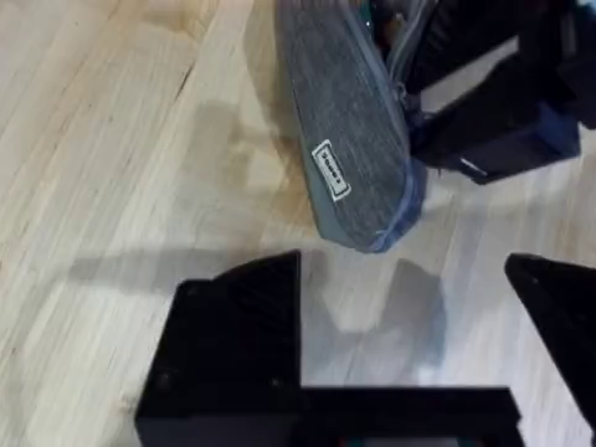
Seen from the camera, the spot at (270,123) lies at a depth of 33.5cm.
In the real scene, the spot at (270,123) and the bag at (343,124) are separated by 7.2cm, point to point.
Of the spot at (227,49) and the bag at (343,124), the more distant from the viewpoint is the spot at (227,49).
The camera is separated from the spot at (359,334) by 31.9cm.
The direct distance between the spot at (24,167) and the spot at (509,246) works out to 35.4cm.
From the viewpoint of this photo, the spot at (473,241) is 34.8cm away.
Going straight from the spot at (441,198) to the spot at (227,49) covers 19.8cm.
